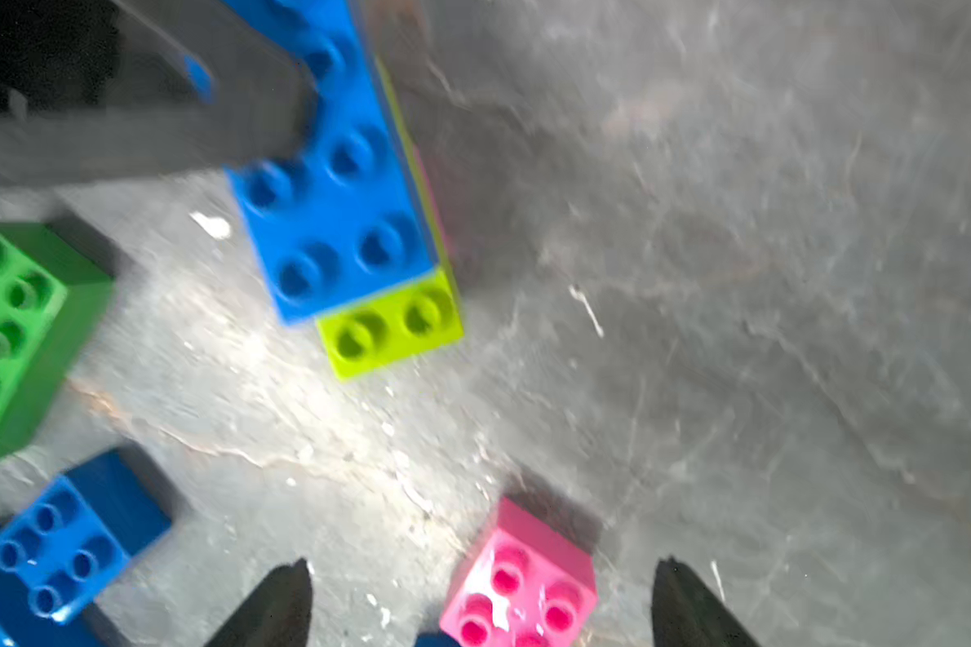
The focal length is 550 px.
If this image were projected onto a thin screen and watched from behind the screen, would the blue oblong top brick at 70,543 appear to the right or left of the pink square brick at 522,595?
right
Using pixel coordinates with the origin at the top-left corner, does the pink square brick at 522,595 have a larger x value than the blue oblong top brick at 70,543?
yes
